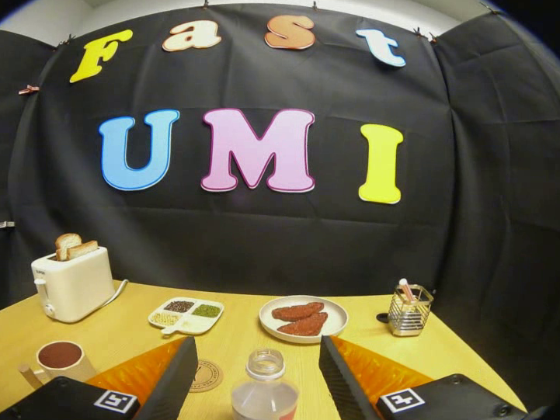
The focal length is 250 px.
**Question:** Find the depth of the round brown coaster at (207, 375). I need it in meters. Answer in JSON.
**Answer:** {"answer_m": 0.309}

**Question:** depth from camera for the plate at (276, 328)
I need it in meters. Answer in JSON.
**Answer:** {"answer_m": 0.481}

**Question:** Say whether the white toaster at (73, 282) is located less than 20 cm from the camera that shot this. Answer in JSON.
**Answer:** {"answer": false}

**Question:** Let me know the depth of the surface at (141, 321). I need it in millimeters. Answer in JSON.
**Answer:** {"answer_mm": 465}

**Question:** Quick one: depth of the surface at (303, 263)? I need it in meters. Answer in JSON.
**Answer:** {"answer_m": 0.776}

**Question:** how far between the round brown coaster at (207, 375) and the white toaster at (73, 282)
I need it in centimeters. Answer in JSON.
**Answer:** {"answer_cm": 38.0}

